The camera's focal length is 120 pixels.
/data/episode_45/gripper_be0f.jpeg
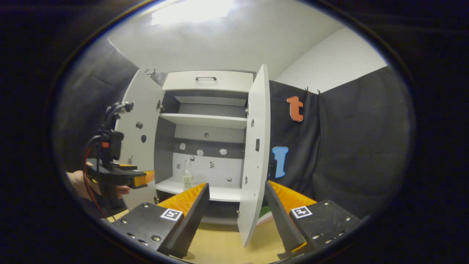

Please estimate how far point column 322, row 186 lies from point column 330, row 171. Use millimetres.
180 mm
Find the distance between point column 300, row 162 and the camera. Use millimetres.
939 mm
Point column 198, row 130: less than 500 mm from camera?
no
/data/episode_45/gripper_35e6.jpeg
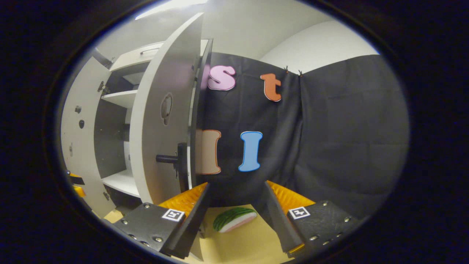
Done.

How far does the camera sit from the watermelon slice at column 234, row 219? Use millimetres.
475 mm
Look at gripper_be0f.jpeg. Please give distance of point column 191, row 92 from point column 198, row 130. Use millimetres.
326 mm
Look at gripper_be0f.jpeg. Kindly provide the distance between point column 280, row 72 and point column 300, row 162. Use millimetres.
2287 mm
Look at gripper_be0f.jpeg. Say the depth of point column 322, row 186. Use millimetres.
798 mm
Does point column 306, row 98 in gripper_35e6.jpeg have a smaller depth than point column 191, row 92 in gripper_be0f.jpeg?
no
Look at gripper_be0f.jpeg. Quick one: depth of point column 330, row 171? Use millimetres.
773 mm
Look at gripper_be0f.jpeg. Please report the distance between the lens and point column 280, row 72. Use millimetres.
2161 mm
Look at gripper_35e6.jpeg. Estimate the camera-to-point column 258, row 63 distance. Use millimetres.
826 mm
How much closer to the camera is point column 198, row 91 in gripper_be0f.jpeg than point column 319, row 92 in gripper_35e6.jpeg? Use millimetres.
197 mm
